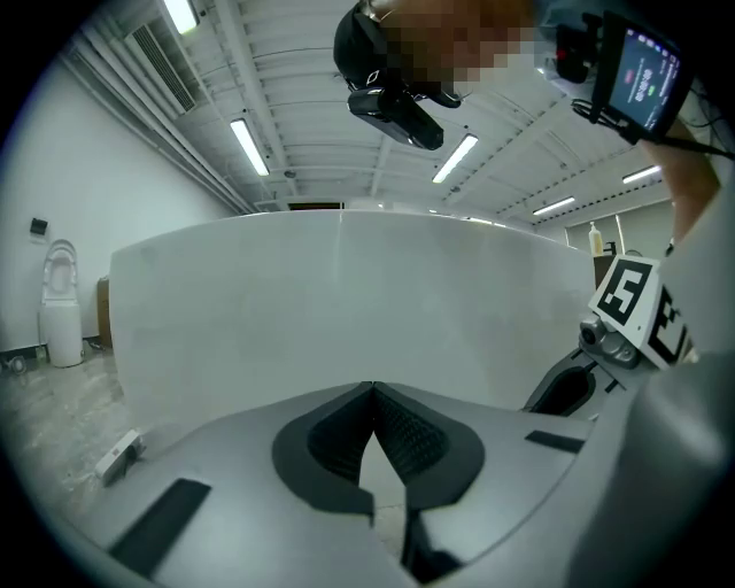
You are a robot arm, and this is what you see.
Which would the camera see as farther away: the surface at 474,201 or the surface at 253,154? the surface at 474,201
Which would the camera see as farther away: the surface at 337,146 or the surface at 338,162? the surface at 338,162
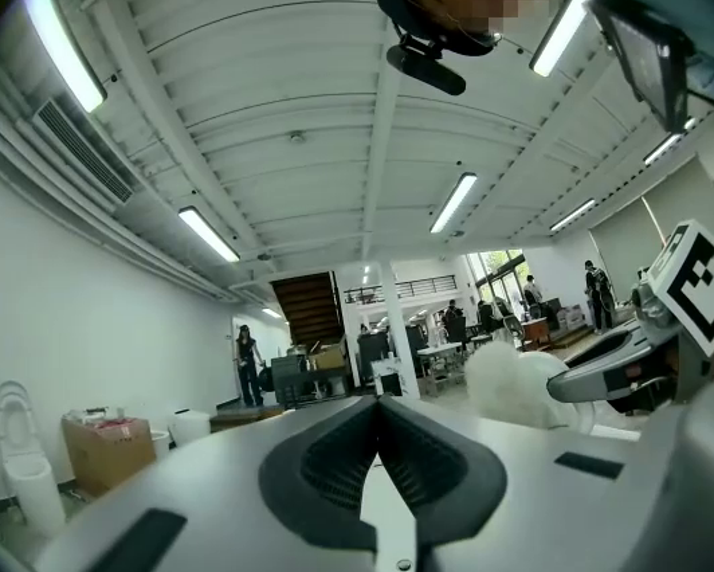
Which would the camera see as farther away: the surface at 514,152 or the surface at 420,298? the surface at 420,298
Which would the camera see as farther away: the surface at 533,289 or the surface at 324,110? the surface at 533,289
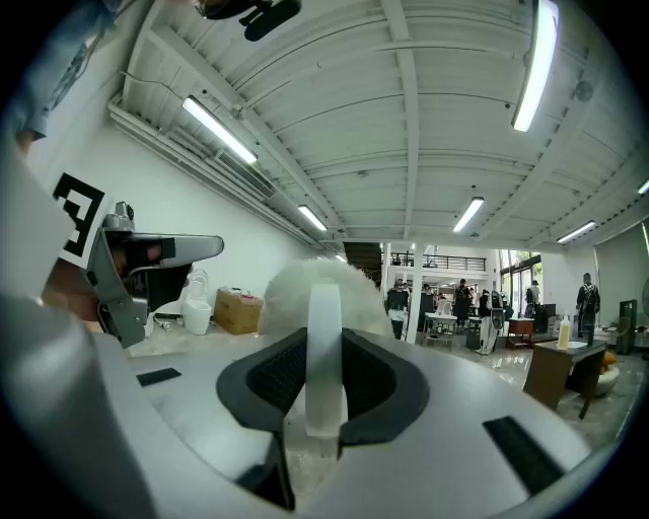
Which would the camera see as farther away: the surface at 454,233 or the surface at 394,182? the surface at 454,233
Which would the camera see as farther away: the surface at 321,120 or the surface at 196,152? the surface at 196,152
